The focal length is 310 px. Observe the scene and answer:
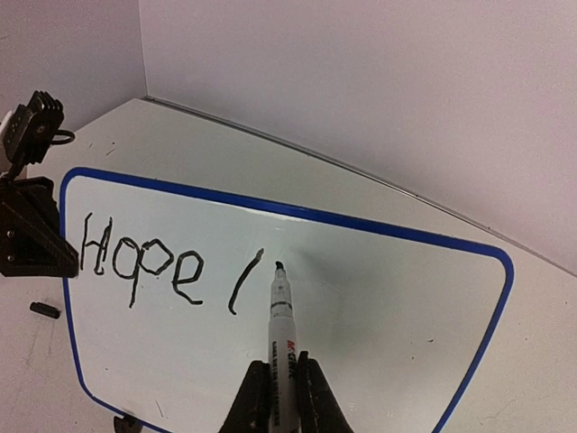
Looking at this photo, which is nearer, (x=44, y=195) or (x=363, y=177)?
(x=44, y=195)

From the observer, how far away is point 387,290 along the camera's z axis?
0.552 ft

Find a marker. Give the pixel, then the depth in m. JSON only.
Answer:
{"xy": [280, 311], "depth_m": 0.114}

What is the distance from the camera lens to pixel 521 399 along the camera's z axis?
25.7 cm

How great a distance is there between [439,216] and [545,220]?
8.41 inches

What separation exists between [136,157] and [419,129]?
492 mm

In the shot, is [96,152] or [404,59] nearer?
[404,59]

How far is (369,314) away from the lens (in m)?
0.17

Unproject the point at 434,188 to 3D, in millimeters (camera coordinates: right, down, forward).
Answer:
(273, -50, 512)

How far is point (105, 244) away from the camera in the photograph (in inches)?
7.42

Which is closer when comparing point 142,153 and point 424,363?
point 424,363

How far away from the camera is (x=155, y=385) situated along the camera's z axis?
0.20 metres

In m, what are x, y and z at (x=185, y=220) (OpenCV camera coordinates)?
(-0.057, 0.002, 0.176)

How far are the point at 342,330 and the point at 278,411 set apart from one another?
0.11 meters

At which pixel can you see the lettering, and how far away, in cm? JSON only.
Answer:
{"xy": [144, 262], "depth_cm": 18.5}

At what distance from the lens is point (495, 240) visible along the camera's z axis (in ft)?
1.47

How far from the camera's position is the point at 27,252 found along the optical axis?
7.54 inches

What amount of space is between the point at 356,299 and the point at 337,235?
0.131 ft

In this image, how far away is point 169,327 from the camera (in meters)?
0.19
